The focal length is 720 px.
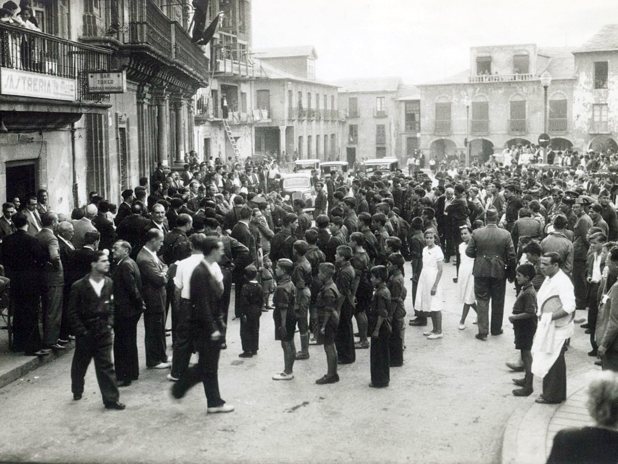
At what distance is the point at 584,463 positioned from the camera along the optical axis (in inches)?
160

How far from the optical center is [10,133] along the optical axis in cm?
1266

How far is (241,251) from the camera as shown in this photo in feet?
35.1

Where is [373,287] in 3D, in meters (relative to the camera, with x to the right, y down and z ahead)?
(0.79, 0.67, 8.66)

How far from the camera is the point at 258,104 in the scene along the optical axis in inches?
1636

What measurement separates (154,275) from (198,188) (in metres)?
9.70

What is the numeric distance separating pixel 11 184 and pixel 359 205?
7553mm

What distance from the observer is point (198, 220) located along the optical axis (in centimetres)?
1036

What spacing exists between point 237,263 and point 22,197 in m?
5.70

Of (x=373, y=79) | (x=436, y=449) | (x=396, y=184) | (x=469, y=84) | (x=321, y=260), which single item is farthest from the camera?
(x=373, y=79)

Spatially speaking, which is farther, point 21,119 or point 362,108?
point 362,108

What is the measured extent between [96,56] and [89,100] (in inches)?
60.6

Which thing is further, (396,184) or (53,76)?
(396,184)

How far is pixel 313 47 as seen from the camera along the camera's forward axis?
38.1m

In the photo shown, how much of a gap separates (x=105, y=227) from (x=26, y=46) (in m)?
4.05

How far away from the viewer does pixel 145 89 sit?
21238 mm

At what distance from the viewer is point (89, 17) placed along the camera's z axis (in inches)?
642

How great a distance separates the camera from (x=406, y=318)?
38.4 ft

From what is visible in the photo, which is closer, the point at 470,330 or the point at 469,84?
the point at 470,330

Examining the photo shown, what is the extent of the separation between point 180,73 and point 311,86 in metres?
23.8

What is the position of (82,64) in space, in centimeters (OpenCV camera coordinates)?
(-461, -340, 1453)

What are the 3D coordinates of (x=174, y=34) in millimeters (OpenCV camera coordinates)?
(-4097, -6006, 21784)

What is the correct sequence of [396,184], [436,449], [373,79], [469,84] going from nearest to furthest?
[436,449]
[396,184]
[469,84]
[373,79]
